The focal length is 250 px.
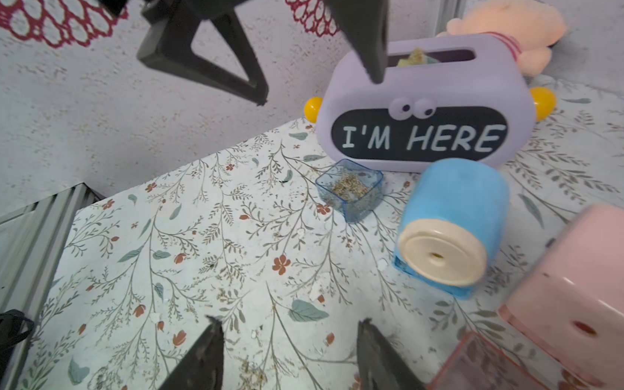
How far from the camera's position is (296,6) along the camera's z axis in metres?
0.399

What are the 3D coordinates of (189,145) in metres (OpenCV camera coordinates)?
(-0.224, -0.084, 0.438)

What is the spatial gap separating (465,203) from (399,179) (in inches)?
5.57

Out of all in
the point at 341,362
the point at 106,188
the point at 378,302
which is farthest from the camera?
the point at 106,188

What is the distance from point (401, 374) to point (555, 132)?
0.370 m

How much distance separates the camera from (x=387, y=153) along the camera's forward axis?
0.284 meters

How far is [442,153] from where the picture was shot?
0.268 meters

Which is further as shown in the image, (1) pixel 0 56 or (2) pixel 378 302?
(1) pixel 0 56

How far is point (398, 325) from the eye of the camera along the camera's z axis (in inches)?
7.66

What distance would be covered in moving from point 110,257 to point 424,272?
328 millimetres

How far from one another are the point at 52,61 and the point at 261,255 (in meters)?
0.362

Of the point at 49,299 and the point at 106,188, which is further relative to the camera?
the point at 106,188

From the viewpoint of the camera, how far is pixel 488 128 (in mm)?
242

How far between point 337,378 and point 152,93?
42.2cm

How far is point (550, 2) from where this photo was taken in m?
0.399

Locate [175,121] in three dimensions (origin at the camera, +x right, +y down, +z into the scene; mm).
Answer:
(-233, -115, 406)

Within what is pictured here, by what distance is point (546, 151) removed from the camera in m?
0.296

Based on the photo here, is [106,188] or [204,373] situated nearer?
[204,373]

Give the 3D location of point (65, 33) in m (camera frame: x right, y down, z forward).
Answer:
(-0.311, -0.189, 0.289)

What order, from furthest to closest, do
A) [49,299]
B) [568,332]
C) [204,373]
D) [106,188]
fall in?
[106,188] > [49,299] > [568,332] > [204,373]

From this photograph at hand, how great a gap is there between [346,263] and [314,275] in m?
0.031

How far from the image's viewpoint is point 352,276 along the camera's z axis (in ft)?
0.738

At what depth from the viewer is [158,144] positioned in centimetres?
41.3
